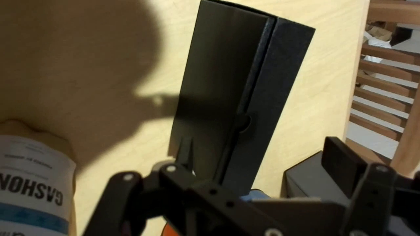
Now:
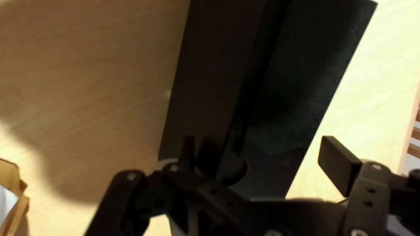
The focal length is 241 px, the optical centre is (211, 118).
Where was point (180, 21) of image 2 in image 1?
[190, 28]
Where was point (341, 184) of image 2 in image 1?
on the gripper
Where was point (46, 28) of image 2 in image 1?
[97, 36]
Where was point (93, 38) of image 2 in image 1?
[129, 42]
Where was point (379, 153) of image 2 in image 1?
[329, 121]
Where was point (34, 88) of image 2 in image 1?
[85, 80]
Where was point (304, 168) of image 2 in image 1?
[276, 135]
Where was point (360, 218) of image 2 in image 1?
on the gripper
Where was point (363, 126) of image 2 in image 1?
[317, 100]
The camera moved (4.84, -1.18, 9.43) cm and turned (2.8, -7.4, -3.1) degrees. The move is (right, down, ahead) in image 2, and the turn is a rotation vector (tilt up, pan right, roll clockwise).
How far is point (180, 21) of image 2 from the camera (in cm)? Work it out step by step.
Same point in image 1: (190, 28)
Lens distortion: small
Corrected for the turn = (190, 28) rotated by (-2.8, 7.4, 3.1) degrees = (226, 41)
Shift in x = 226 - 180 = 46 px
Pixels from centre = 226 - 211 = 15 px
Depth = (focal length * move right - pixels from centre * move ahead) / shift = (241 * 4.84 - 15 * 9.43) / 46 = (1166.44 - 141.45) / 46 = 1024.99 / 46 = 22.3 cm
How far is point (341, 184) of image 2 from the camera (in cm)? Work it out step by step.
Same point in image 1: it moves with the camera, so can't triangulate
Depth: about 13.6 cm
